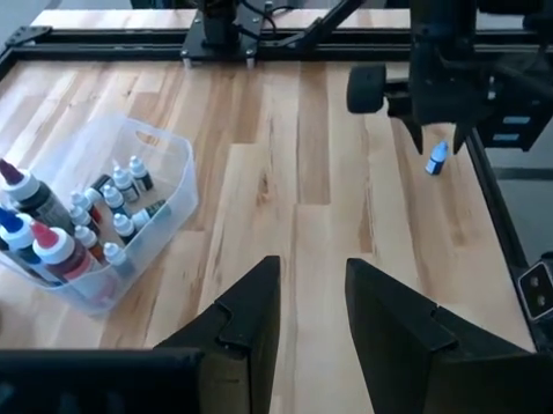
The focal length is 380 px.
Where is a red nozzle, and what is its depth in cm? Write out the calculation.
Position in the image: (46, 237)
Endpoints: (31, 223), (53, 245)
Size in pixels = sqrt((53 - 31)^2 + (245 - 223)^2) = 31 px
Real size ≈ 2.6 cm
Depth = focal length * real size / size in pixels = 380 * 2.6 / 31 = 31.9 cm
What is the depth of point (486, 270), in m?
0.399
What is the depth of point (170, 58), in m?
0.654
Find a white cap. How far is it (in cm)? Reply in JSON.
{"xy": [124, 226], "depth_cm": 40.5}
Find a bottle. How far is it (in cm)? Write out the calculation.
Position in the image: (141, 178)
Endpoints: (131, 156), (148, 190)
Size in pixels = sqrt((148 - 131)^2 + (190 - 156)^2) = 38 px
Real size ≈ 4.6 cm
Depth = focal length * real size / size in pixels = 380 * 4.6 / 38 = 46.0 cm
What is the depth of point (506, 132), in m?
0.722
